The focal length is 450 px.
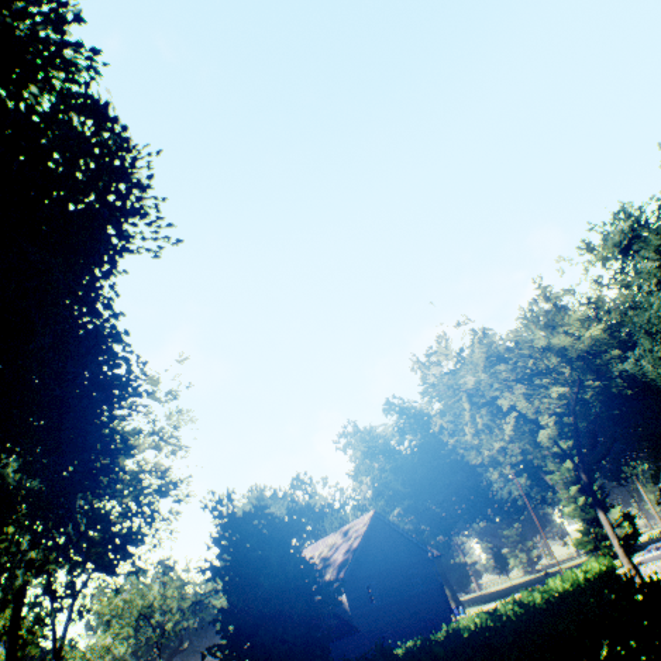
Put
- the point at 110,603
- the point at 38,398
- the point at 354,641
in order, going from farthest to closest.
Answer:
the point at 110,603 > the point at 354,641 > the point at 38,398

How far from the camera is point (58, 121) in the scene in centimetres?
1255

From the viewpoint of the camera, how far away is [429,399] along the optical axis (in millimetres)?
77027

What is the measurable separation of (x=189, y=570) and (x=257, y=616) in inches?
2698

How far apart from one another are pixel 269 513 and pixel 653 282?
60.8m

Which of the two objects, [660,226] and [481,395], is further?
[660,226]

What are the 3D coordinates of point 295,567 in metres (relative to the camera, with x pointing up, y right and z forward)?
(-7.03, -1.05, 12.66)

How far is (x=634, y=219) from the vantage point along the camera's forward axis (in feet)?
189

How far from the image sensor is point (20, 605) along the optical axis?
90.0 ft

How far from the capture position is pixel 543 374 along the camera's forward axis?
31677 mm

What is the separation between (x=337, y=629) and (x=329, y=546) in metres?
9.27

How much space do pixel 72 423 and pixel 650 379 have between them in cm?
6004

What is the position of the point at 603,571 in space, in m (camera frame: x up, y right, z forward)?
(-17.07, 19.29, 29.85)

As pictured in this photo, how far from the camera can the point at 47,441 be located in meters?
14.0

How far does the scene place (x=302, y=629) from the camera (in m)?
11.0

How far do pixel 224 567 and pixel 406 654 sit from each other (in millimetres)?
5786

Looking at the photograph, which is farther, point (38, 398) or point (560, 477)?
point (560, 477)

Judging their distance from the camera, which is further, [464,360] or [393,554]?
[393,554]

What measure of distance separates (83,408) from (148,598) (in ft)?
248

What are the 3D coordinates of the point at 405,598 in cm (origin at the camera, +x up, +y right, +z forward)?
(-2133, 591, 3362)

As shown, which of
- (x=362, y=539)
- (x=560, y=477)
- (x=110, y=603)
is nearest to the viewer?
(x=362, y=539)

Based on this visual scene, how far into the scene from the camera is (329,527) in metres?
74.2

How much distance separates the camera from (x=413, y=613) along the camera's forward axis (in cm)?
3318
